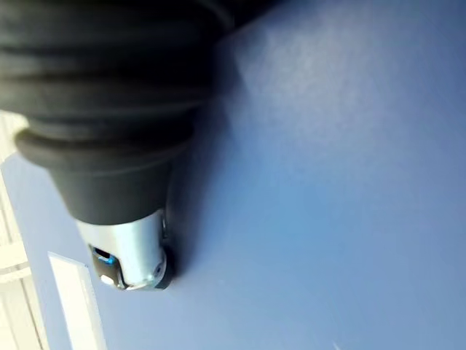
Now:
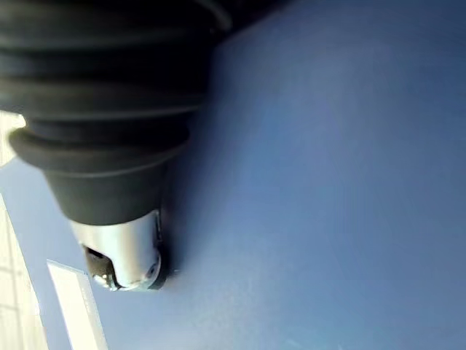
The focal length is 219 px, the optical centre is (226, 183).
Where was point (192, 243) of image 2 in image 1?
moved
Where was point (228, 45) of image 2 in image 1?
moved
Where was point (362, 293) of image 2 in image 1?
out of view
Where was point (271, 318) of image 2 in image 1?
out of view
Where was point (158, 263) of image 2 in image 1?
on the gripper
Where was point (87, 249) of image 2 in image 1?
on the gripper
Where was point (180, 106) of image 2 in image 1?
on the gripper
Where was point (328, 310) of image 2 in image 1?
out of view
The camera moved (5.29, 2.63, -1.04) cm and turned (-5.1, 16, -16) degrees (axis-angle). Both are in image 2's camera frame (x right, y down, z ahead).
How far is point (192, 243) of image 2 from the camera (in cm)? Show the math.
Same point in image 1: it moved, so can't triangulate
Depth: about 8.5 cm
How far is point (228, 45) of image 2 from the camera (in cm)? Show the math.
Same point in image 1: it moved, so can't triangulate
Depth: about 7.3 cm
